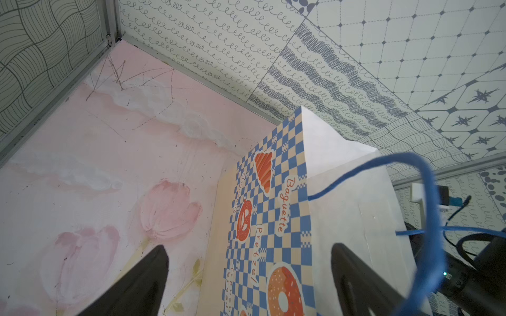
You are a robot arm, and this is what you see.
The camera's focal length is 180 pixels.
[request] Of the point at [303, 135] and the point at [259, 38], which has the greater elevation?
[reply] The point at [303, 135] is higher.
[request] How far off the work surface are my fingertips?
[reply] The drop is 11.7 inches.
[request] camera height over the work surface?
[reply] It's 15.4 inches up.
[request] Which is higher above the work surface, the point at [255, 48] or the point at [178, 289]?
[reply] The point at [255, 48] is higher.
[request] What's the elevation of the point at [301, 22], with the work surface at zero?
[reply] It's 9.8 inches up.
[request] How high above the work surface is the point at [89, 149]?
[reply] It's 0.0 inches up.
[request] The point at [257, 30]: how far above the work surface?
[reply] It's 7.2 inches up.
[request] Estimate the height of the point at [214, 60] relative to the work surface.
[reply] It's 2.2 inches up.
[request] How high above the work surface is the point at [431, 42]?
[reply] Its height is 14.5 inches.
